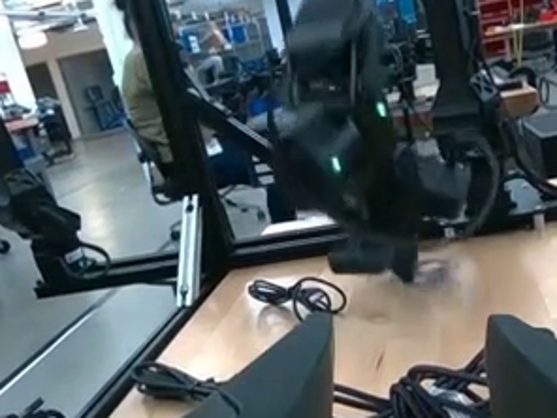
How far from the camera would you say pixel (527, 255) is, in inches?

~24.4 in

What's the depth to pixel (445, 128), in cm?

~66.5 cm

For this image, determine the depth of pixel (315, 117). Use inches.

~19.4 in

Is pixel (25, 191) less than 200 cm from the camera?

yes

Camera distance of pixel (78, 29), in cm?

~506.9 cm

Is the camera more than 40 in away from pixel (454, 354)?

no

